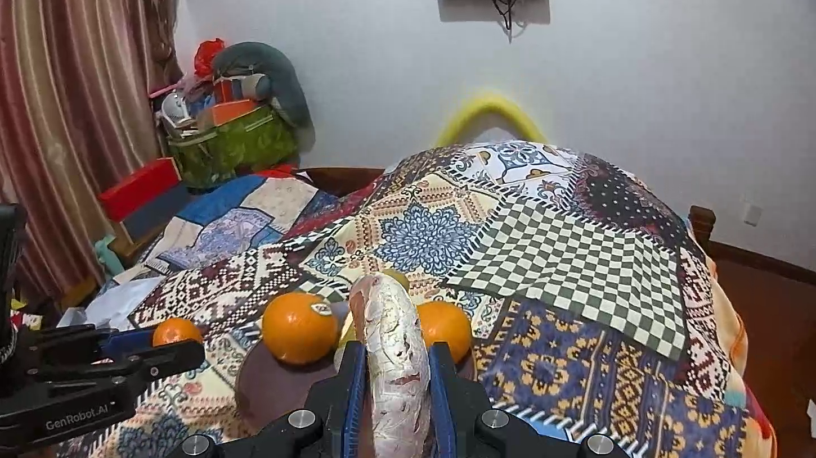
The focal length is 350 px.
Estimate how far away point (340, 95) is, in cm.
143.4
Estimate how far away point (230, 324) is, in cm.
32.8
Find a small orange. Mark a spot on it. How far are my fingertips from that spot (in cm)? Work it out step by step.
Where the fingertips would meet: pixel (395, 365), depth ~ 12.9 cm
Small orange: pixel (297, 321), depth ~ 27.0 cm
Ahead = object depth - fingertip depth = 27.0 - 12.9 = 14.1 cm
Right of the fingertips ~ -7.7 cm
Down from the fingertips ~ 0.5 cm
Total distance = sqrt(ahead**2 + right**2 + down**2) = sqrt(14.1**2 + (-7.7)**2 + 0.5**2) = 16.1 cm
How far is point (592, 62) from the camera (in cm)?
92.5
